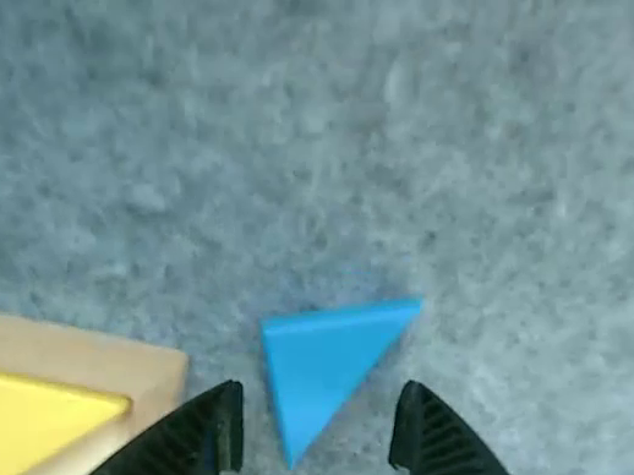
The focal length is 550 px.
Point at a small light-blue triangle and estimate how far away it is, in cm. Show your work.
Location: (327, 355)
Endpoints: (273, 317), (356, 386)
Apparent size = sqrt((356 - 273)**2 + (386 - 317)**2) = 108 px
Actual size ~ 2.4 cm
Distance from the camera = focal length * actual size / apparent size = 550 * 2.4 / 108 = 12.2 cm
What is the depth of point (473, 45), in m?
0.113
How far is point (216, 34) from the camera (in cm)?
11.4
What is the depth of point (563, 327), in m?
0.126
